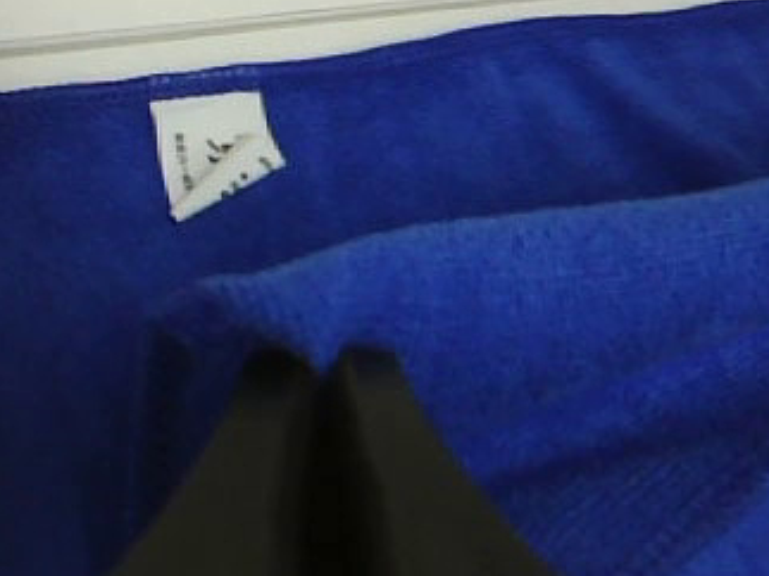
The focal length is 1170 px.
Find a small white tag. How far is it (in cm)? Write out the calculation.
Position in the image: (215, 144)
Edge pixels: (161, 162), (270, 137)
Span in pixels = √((270 - 161)² + (162 - 137)²) = 112 px
Physical span ≈ 2.4 cm
Distance from the camera = focal length × physical span / span in pixels = 1170 × 2.4 / 112 = 25.1 cm
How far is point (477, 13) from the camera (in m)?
0.284
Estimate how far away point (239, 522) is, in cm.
8.4
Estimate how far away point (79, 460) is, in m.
0.207
